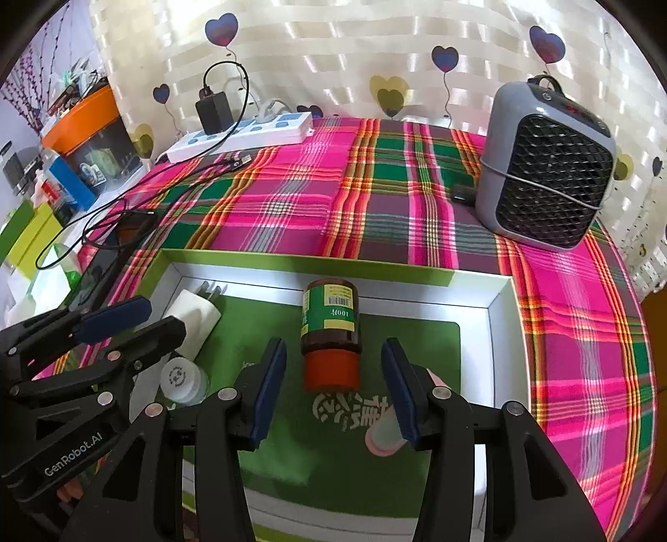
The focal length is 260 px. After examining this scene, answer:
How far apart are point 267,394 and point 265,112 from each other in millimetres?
384

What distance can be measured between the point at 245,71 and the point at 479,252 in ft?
1.415

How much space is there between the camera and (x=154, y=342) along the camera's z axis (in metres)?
0.103

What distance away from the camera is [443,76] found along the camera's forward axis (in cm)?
26.2

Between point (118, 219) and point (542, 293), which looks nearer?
point (542, 293)

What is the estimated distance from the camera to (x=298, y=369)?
0.138 metres

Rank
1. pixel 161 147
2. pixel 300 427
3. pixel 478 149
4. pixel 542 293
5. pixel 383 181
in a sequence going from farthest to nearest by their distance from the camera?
pixel 161 147
pixel 478 149
pixel 383 181
pixel 542 293
pixel 300 427

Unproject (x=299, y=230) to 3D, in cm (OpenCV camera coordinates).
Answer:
(-2.6, -4.0, 20.6)

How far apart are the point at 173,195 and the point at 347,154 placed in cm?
23.0

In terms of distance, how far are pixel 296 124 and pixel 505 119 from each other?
27.1 centimetres

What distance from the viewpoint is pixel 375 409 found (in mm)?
121

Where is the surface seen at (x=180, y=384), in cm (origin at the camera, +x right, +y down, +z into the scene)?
(-8.5, 5.9, 11.8)

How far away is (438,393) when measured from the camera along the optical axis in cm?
7.5

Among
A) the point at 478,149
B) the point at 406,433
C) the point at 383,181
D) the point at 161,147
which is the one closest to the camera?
the point at 406,433

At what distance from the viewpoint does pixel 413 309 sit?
0.500 ft

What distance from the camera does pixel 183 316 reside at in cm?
14.2

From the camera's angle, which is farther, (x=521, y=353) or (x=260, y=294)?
(x=260, y=294)

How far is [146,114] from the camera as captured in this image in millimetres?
313

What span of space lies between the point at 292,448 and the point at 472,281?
134 mm

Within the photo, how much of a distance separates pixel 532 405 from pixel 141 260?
347 millimetres

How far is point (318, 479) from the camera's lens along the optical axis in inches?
4.00

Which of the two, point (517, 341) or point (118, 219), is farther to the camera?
point (118, 219)

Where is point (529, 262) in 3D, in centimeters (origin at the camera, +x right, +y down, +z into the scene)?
(16.4, -1.5, 16.6)
